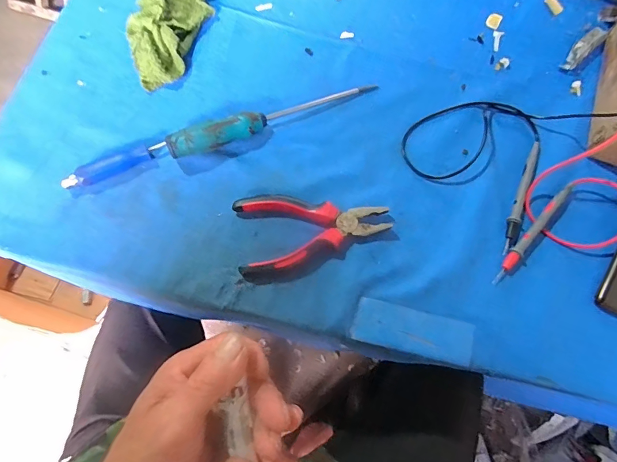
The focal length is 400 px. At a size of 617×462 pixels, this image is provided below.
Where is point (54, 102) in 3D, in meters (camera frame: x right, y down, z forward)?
(-0.288, -0.146, 0.449)

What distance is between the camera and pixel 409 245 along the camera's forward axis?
41.3cm

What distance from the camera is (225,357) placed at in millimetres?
246

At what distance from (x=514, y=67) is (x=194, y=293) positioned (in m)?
0.469

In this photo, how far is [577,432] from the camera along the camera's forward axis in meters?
0.822

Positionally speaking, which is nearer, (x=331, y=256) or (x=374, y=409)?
(x=331, y=256)

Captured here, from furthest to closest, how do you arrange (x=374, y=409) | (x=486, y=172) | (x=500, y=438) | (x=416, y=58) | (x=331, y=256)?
(x=500, y=438) → (x=374, y=409) → (x=416, y=58) → (x=486, y=172) → (x=331, y=256)

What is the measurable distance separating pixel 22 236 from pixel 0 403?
0.797 metres

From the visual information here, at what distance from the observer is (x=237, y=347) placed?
0.817 ft

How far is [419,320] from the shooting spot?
15.27 inches

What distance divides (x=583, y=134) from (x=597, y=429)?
67.0cm

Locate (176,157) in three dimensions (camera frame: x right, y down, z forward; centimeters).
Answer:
(-14.0, -7.8, 41.9)

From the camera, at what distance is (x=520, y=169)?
0.441 metres

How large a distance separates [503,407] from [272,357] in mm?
563

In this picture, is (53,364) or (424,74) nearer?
(424,74)

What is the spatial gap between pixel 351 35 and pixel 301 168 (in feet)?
0.655

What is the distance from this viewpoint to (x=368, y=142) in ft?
1.487

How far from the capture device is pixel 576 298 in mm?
400

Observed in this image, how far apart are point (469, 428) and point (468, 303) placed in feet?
0.750

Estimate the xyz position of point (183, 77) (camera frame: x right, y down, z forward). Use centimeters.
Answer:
(-14.9, -18.3, 47.2)

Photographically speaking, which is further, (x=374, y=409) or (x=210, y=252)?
(x=374, y=409)

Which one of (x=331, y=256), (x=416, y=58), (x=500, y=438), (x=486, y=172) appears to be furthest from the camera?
(x=500, y=438)

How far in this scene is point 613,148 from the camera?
429 mm
